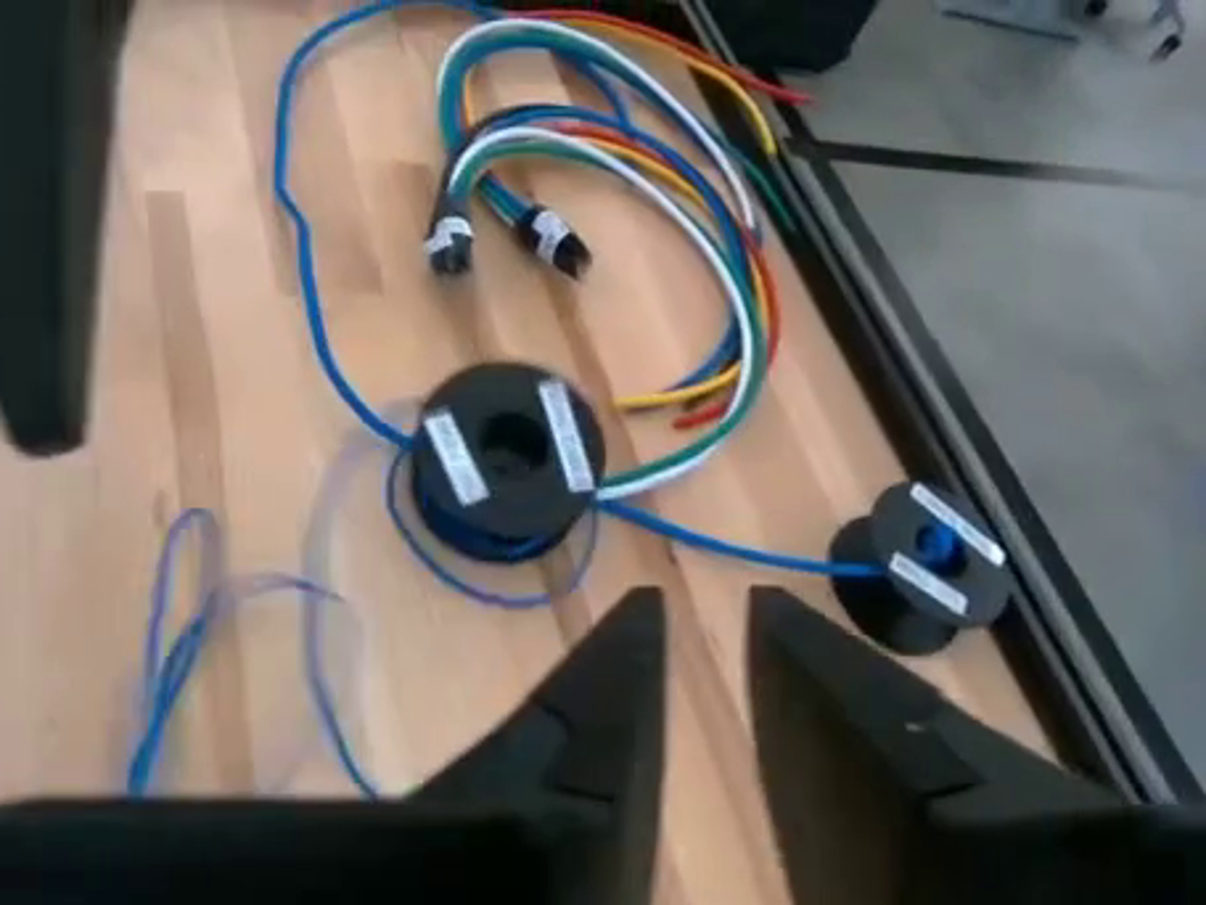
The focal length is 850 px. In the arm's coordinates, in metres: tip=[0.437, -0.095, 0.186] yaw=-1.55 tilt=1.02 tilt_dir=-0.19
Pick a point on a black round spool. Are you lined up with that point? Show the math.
Black round spool: at (503, 527)
Going straight down, the gripper lands at: (466, 879)
Gap right in the picture ~ -0.004 m
Gap up in the picture ~ 0.105 m
Picture right, in the arm's axes = (cos(yaw), sin(yaw)) = (cos(-1.55), sin(-1.55)) = (0.021, -1.000)
Picture up, in the arm's axes = (-sin(yaw), cos(yaw)) = (1.000, 0.021)
Move = gap right * picture right + gap up * picture up = -0.004 * (0.021, -1.000) + 0.105 * (1.000, 0.021) = (0.105, 0.006) m
Goal = tip + move = (0.437, -0.095) + (0.105, 0.006) = (0.542, -0.089) m
Distance to move = sqrt(0.105**2 + 0.006**2) = 0.105 m
Lined up (within 0.02 m)? 0.105 >= 0.02, so no
